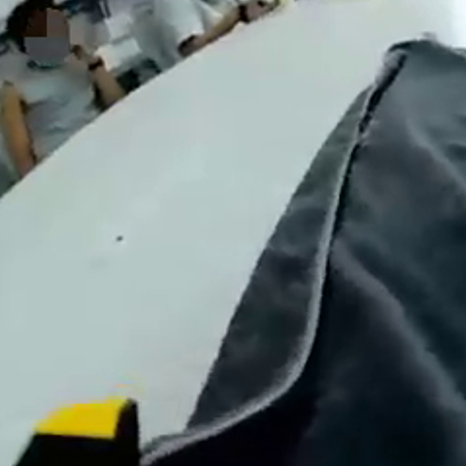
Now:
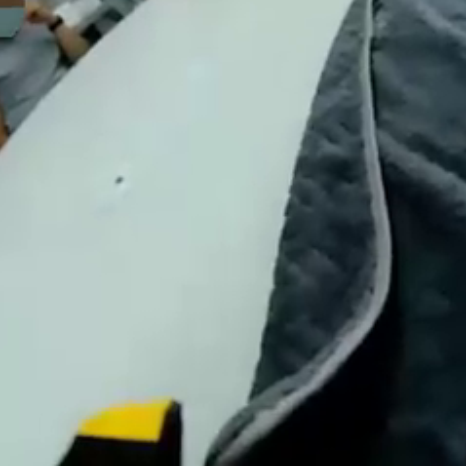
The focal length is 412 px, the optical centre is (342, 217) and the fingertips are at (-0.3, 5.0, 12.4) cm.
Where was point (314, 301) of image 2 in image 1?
[242, 375]
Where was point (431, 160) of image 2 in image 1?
[370, 271]
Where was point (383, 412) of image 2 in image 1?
out of view
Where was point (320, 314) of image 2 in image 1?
[243, 387]
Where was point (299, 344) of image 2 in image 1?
[222, 406]
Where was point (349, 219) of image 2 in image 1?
[289, 313]
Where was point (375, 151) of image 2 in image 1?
[324, 257]
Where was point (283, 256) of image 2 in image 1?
[230, 334]
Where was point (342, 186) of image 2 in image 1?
[290, 283]
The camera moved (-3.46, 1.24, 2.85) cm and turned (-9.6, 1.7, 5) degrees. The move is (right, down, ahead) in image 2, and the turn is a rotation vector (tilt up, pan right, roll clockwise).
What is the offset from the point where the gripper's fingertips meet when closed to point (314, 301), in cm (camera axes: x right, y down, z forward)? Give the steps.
Same point in image 1: (242, 375)
Lens distortion: too large to triangulate
Depth by eye ≈ 22.5 cm
Right of the camera = (x - centre x) × depth / focal length = (314 - 342) × 22.5 / 412 = -1.5 cm
Down from the camera = (y - centre y) × depth / focal length = (301 - 217) × 22.5 / 412 = 4.6 cm
From the fingertips = (right, down, depth) - fingertips = (-1.5, 4.6, 22.5) - (-0.3, 5.0, 12.4) = (-1.2, -0.4, 10.1) cm
Between the fingers? no
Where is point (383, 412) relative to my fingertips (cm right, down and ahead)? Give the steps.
Same point in image 1: out of view, so can't triangulate
Depth by eye ≈ 17.4 cm
Right of the camera ≈ 1.9 cm
Down from the camera ≈ 9.0 cm
From the fingertips = (right, down, depth) - fingertips = (1.9, 9.0, 17.4) - (-0.3, 5.0, 12.4) = (2.2, 4.0, 5.0) cm
Between the fingers? no
